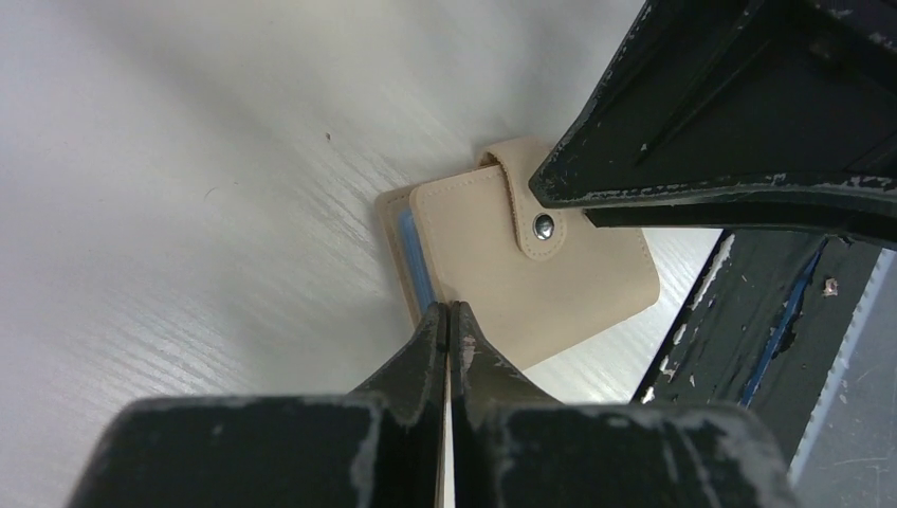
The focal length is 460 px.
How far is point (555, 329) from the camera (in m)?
0.172
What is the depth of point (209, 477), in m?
0.030
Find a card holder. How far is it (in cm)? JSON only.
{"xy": [555, 286], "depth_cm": 17.1}
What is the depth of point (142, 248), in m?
0.132
